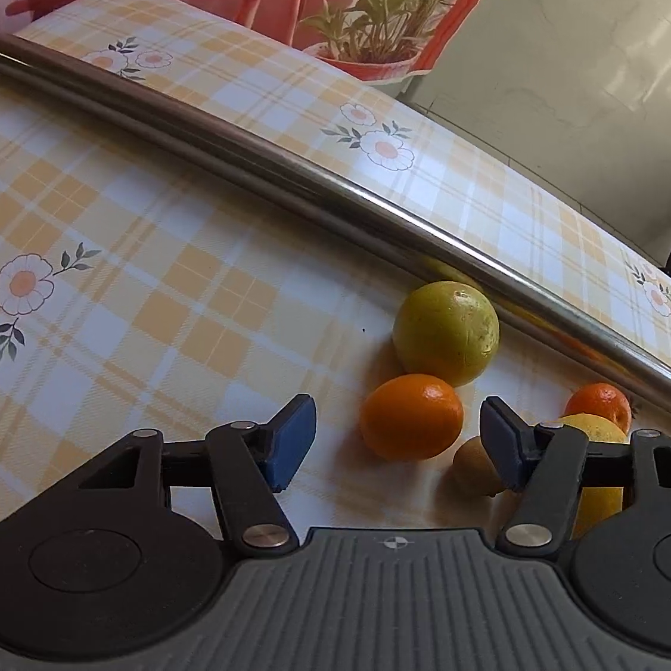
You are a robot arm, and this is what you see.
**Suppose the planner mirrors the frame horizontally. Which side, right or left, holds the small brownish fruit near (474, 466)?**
left

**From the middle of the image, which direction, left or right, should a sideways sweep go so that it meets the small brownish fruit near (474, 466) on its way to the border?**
right

